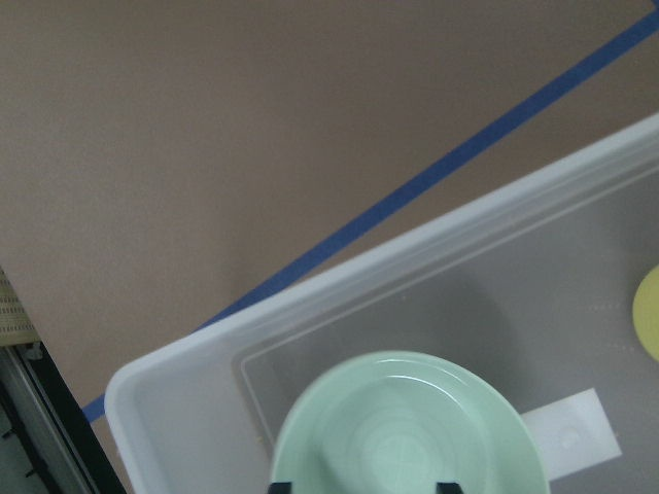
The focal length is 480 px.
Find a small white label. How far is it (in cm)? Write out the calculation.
Position in the image: (573, 434)
Edge pixels: (558, 402), (585, 468)
Apparent span = sqrt((585 - 558)^2 + (468 - 402)^2) = 71 px
Physical span: about 3.5 cm
Distance = focal length * physical span / apparent span = 480 * 3.5 / 71 = 23.7 cm
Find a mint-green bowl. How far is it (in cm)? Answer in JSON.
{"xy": [392, 422], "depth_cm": 25.2}
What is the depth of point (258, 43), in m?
0.284
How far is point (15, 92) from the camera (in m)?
0.305
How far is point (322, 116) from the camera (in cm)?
27.5
